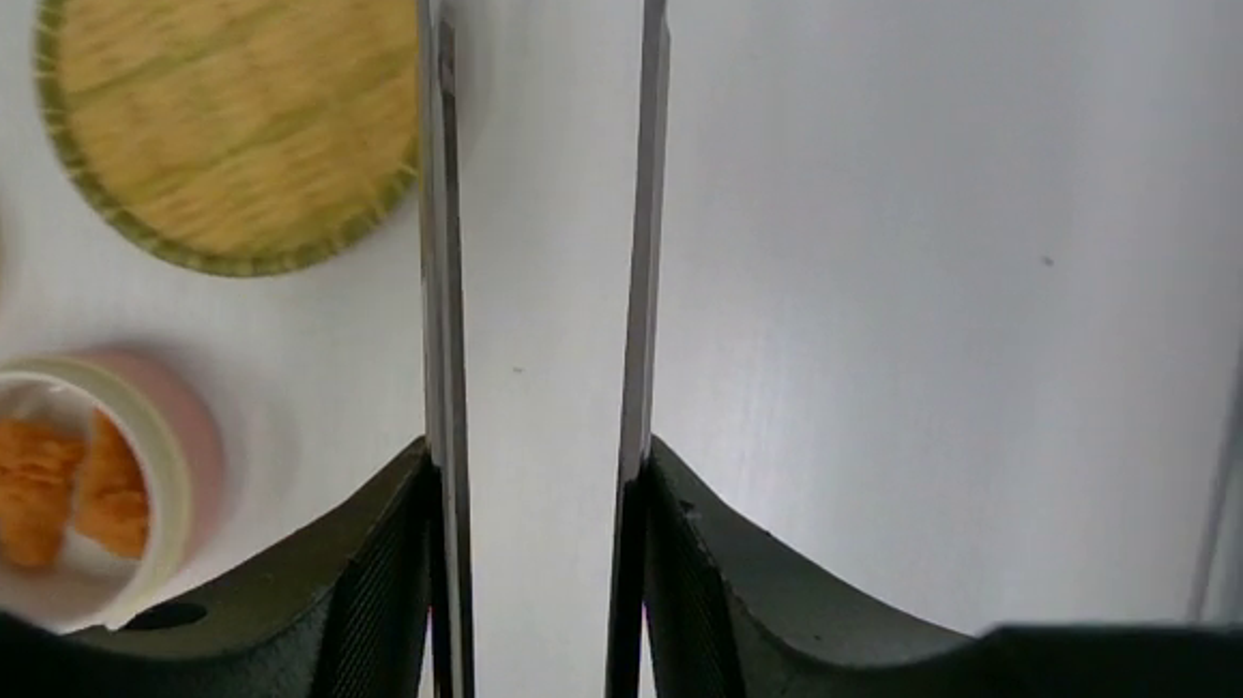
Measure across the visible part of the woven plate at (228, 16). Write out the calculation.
Real span: about 16.2 cm
Edges: (35, 61), (415, 54)
Span in the image = sqrt((415 - 35)^2 + (61 - 54)^2) = 380 px
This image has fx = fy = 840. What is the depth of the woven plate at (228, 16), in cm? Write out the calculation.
Distance from the camera = focal length * real span / span in the image = 840 * 16.2 / 380 = 35.8 cm
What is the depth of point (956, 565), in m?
0.37
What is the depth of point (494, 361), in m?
0.37
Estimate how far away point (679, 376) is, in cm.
36.9
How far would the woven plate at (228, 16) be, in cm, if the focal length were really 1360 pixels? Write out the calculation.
Distance from the camera = focal length * real span / span in the image = 1360 * 16.2 / 380 = 58.0 cm
